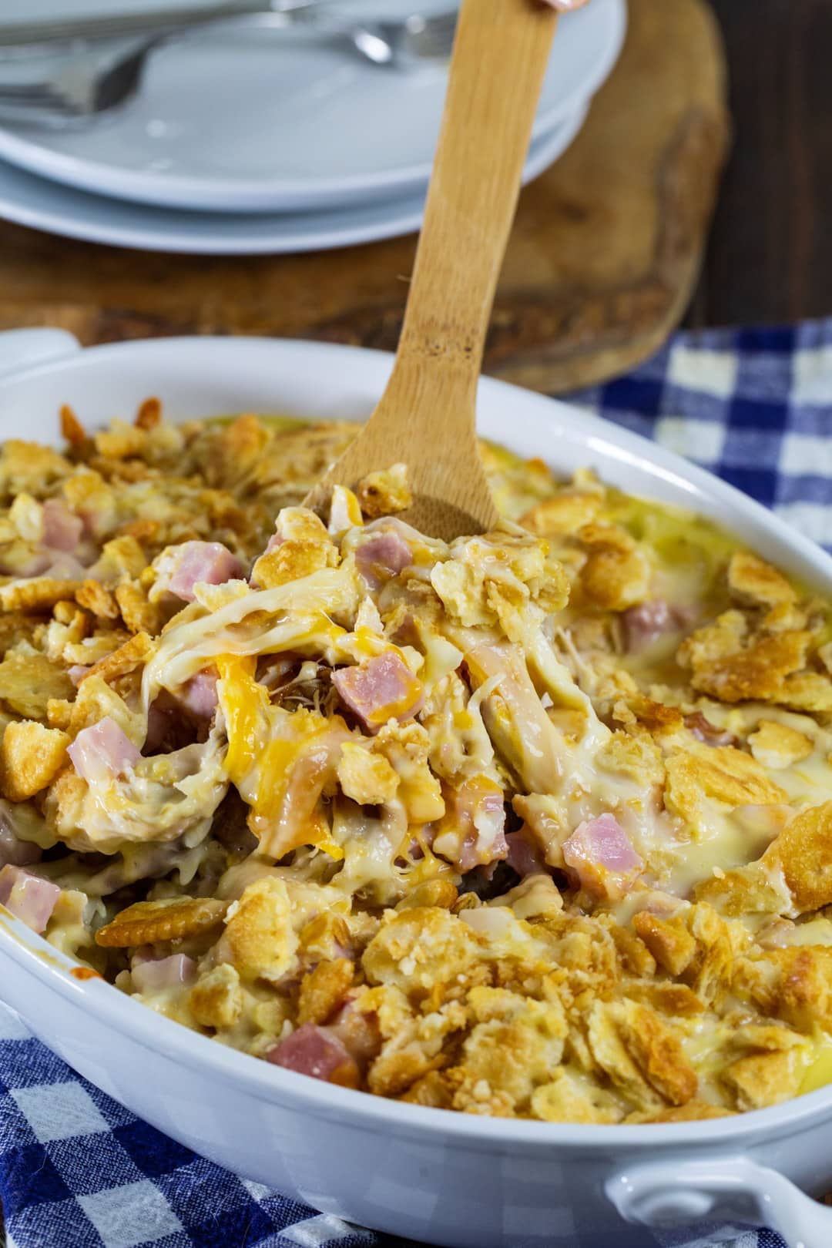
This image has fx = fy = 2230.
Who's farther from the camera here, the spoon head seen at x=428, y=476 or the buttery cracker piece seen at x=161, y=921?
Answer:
the spoon head
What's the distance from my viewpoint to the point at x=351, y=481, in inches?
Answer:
28.2 in
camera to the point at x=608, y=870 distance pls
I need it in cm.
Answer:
63.8 cm
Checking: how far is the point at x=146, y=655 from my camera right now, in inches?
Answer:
25.9 in
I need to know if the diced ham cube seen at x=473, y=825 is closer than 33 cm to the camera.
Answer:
no
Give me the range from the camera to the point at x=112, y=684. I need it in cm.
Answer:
66.5 cm
